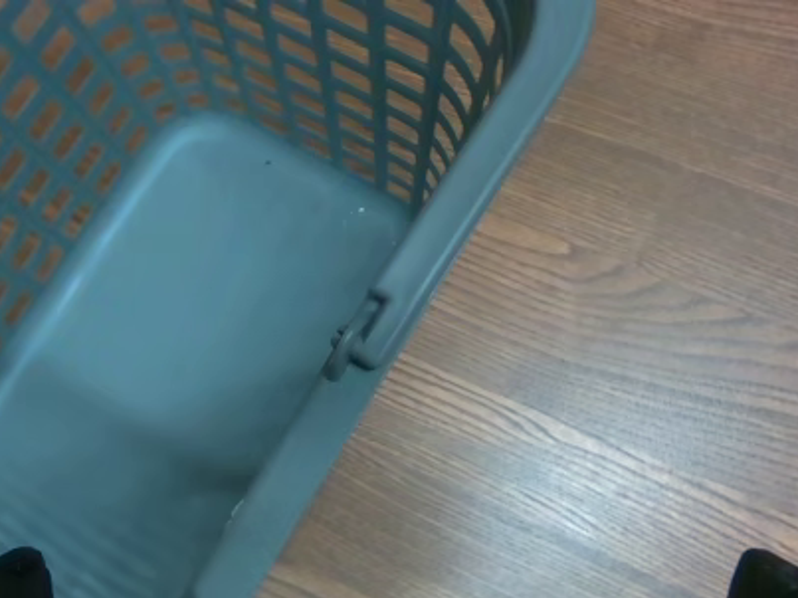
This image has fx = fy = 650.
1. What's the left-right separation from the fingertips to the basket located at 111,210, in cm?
Left 19.5 cm.
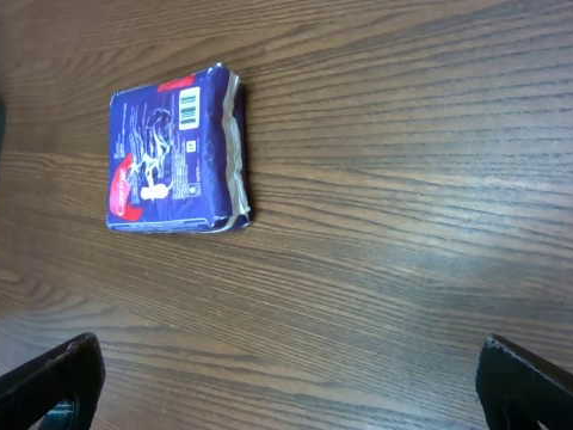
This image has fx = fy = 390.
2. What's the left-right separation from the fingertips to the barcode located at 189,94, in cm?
Left 7.9 cm.
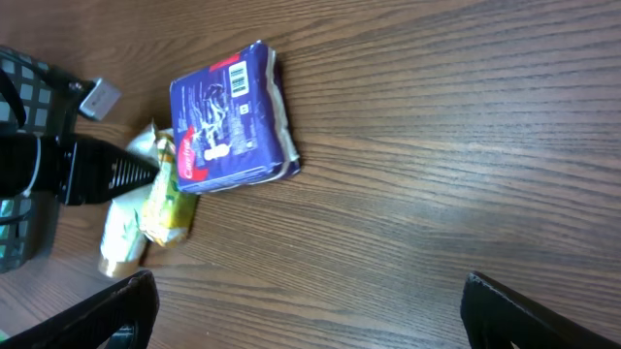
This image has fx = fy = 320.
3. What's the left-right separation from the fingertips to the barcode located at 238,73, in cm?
Left 6.7 cm.
